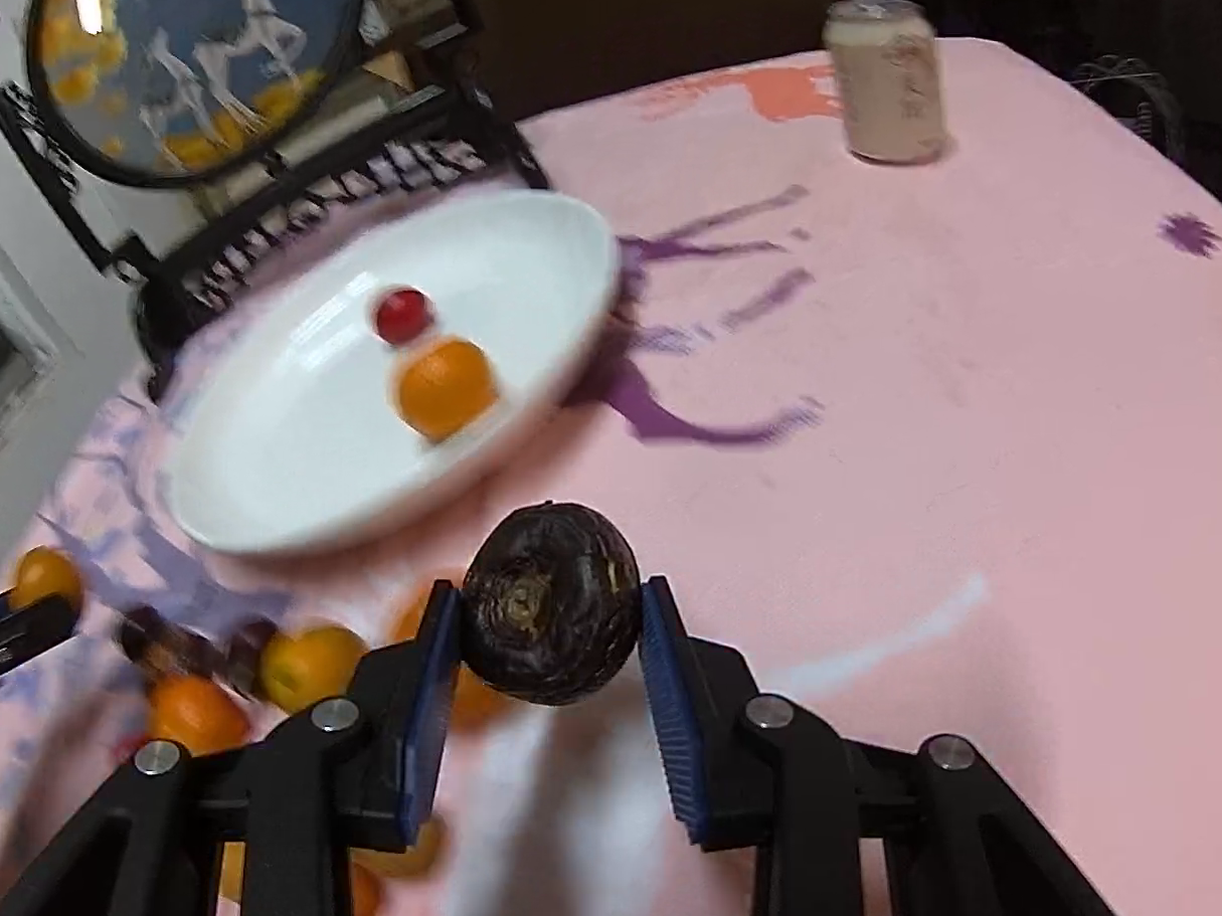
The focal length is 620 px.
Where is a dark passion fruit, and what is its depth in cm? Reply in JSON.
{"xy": [554, 580], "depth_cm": 11.4}
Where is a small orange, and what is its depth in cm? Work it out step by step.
Pixel: (449, 385)
Edge pixels: (402, 415), (488, 360)
Size in the image = sqrt((488 - 402)^2 + (415 - 360)^2) = 102 px
Real size: about 3.9 cm
Depth = focal length * real size / size in the image = 620 * 3.9 / 102 = 23.7 cm
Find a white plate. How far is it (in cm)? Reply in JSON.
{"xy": [298, 452], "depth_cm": 29.8}
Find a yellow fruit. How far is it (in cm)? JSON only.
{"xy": [398, 866], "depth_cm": 13.1}
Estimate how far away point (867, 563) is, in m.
0.16
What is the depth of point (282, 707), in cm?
16.9
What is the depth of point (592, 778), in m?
0.14
